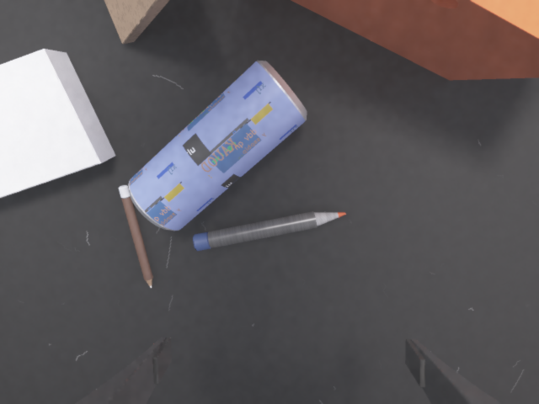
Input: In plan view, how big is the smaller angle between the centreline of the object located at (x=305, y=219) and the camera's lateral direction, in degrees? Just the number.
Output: 11
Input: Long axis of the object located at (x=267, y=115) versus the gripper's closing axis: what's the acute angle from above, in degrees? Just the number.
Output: 39
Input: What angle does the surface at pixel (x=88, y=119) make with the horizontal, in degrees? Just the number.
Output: 90
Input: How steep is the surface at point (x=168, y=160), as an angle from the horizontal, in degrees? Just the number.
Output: 42
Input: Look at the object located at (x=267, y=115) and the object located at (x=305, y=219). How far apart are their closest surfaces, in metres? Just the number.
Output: 0.02
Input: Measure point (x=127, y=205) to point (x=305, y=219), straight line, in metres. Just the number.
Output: 0.15
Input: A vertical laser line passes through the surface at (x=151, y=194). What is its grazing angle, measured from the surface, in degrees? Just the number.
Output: 70
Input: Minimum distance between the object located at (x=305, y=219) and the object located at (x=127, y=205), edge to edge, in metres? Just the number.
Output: 0.04
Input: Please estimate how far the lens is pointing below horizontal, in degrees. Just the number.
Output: 71
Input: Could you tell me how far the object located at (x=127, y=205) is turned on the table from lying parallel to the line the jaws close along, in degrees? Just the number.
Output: 84
